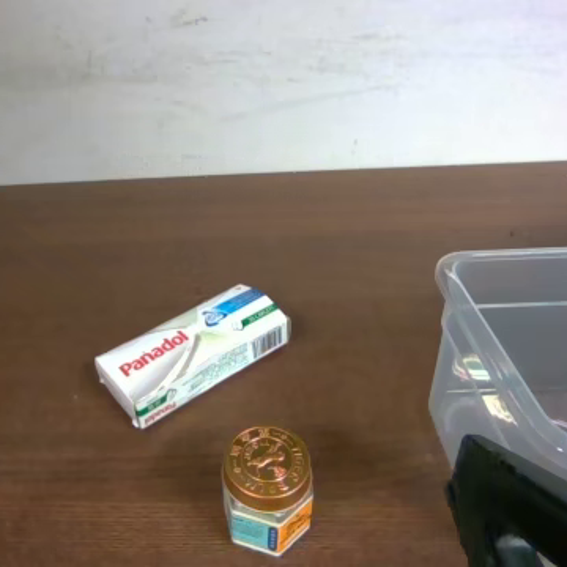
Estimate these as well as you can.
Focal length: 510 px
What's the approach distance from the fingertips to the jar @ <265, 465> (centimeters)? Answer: roughly 9.5 cm
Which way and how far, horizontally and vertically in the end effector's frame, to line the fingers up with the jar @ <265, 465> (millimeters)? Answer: 25 mm right / 97 mm down
